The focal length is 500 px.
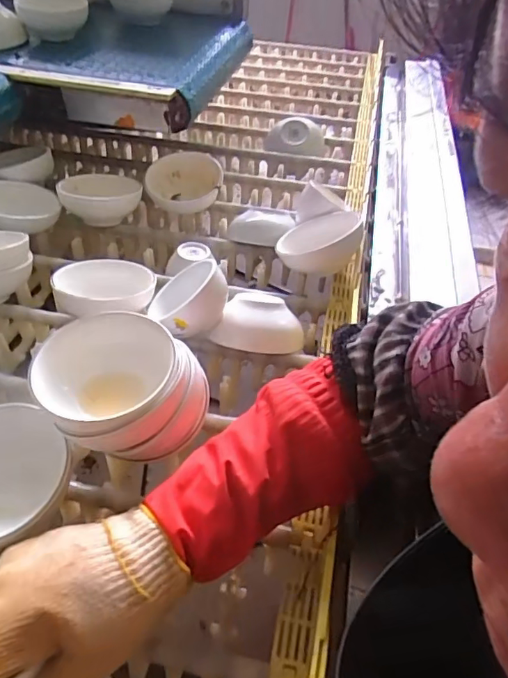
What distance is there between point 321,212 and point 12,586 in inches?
22.00

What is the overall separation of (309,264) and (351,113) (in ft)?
1.968

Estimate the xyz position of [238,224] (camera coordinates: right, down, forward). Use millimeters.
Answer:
(-22, -161, 706)

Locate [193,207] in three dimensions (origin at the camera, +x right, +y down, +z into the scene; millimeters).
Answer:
(-88, -192, 733)

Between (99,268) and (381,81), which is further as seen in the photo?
(381,81)

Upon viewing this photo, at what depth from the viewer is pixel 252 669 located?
347 millimetres

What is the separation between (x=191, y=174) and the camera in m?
0.807

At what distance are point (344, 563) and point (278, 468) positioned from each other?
0.087m

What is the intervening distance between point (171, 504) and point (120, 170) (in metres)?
0.701

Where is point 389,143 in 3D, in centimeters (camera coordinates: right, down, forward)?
(24.9, -36.0, 92.5)

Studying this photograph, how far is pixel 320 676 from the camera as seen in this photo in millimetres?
305

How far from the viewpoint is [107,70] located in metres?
0.762

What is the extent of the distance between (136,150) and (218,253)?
0.397 metres

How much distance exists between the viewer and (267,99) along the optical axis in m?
1.114

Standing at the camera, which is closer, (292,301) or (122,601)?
(122,601)

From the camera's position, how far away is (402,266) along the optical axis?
2.124ft

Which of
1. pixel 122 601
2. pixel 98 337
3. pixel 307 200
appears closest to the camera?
pixel 122 601

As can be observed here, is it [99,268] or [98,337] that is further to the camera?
[99,268]

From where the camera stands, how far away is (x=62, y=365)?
1.399ft

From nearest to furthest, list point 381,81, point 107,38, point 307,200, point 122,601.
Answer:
point 122,601 < point 307,200 < point 107,38 < point 381,81

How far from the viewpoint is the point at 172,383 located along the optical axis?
406 mm

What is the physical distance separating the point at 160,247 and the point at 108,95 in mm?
230

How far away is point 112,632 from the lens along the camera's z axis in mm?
301
